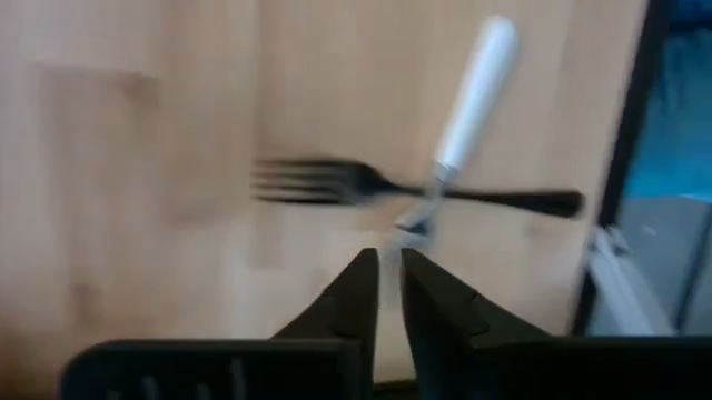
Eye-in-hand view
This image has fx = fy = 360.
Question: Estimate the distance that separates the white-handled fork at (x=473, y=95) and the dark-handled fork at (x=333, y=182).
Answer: 0.092 metres

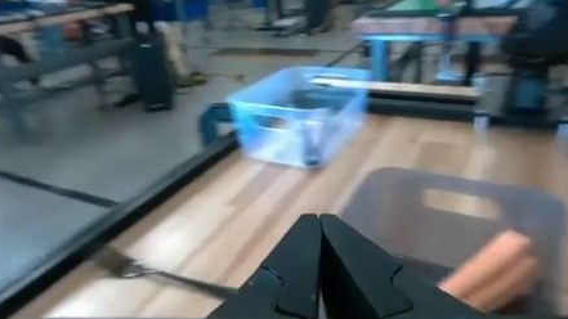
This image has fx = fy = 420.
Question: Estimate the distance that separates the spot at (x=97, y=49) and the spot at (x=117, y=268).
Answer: 3.515 metres

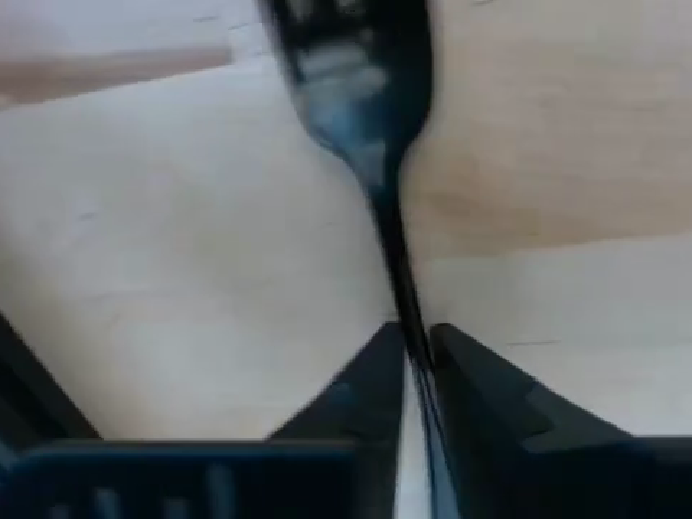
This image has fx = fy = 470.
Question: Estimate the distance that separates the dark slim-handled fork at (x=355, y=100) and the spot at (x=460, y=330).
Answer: 0.050 metres

